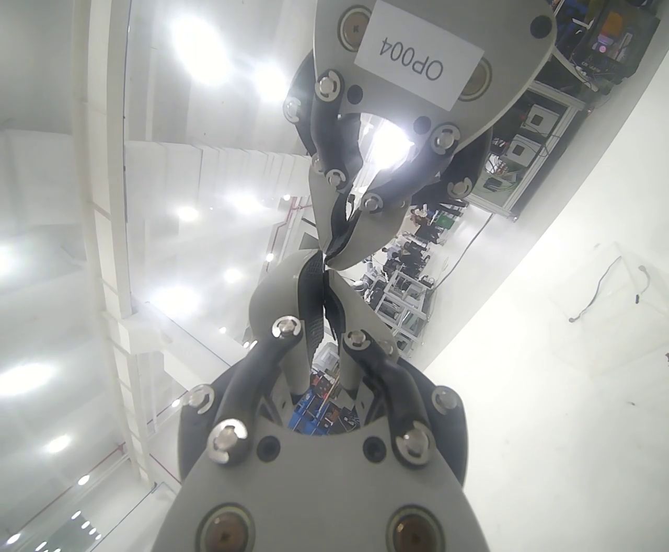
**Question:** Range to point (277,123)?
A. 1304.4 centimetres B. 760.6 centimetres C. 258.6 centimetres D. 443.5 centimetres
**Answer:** D

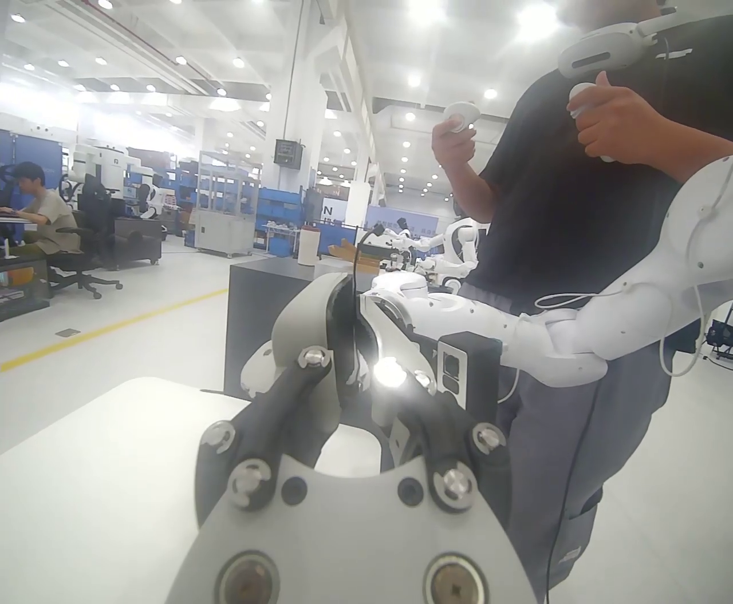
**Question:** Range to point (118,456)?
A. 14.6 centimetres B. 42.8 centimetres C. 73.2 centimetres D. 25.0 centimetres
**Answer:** B

